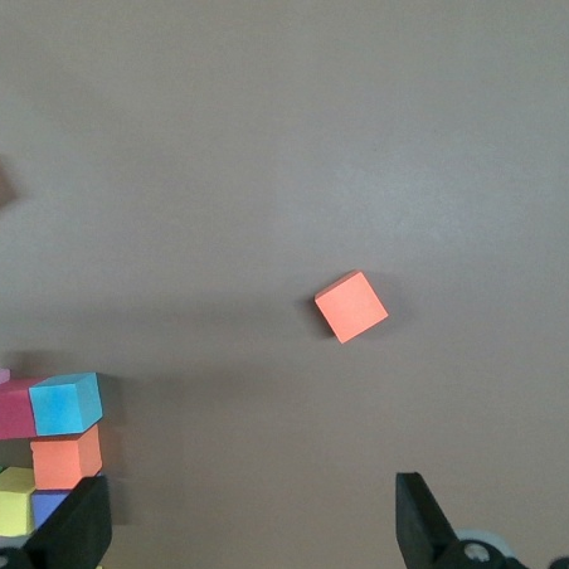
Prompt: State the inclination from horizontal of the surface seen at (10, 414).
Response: 4°

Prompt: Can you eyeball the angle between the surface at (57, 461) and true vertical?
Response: 89°

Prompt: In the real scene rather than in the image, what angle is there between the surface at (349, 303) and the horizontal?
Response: 2°

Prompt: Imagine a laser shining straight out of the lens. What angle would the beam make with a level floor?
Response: 85°

